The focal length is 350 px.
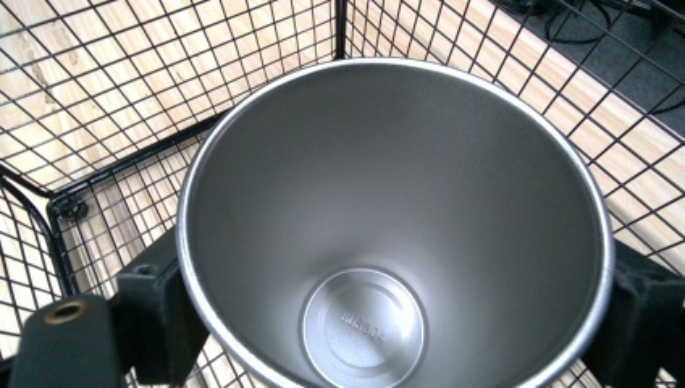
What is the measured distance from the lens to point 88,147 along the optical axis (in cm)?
19.9

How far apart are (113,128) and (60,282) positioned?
0.334 feet

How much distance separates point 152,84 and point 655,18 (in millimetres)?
1661

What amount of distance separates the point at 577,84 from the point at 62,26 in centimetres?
39.4

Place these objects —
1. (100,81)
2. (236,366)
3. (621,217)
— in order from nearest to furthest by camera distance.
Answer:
(236,366) → (621,217) → (100,81)

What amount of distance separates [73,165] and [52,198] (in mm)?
25

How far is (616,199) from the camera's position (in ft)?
0.690

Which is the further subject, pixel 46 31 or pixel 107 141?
pixel 46 31

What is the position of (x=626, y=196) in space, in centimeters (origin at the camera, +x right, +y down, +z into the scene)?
(17.2, 0.2, 21.1)

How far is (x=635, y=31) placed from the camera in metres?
1.259

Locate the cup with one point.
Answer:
(388,185)

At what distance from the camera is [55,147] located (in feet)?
0.717

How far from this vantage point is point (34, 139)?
0.224 metres

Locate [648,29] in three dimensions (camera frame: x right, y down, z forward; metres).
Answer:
(1.104, -0.590, 1.259)

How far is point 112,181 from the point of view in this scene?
20.7cm

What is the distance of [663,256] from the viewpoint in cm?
19.5

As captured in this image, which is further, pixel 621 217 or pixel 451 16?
pixel 451 16

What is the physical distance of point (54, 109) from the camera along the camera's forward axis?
0.772 feet
